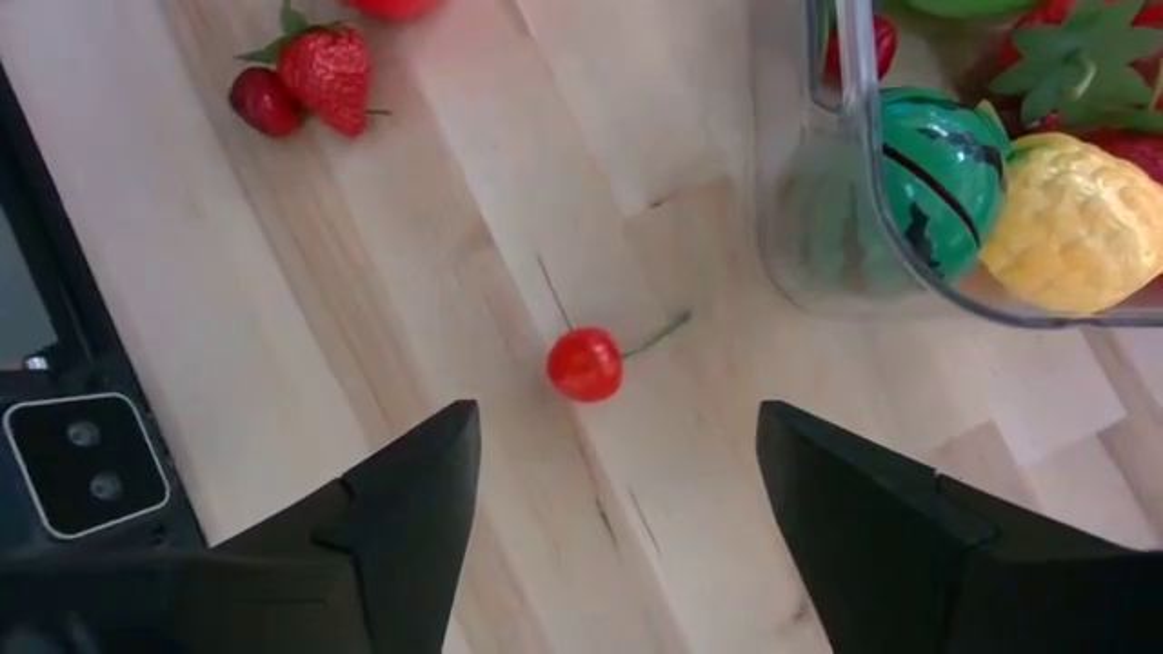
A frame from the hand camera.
The distance of the red cherry at [582, 364] from the yellow fruit at [1073, 229] is about 15 cm.
The depth of the red cherry is 20 cm.
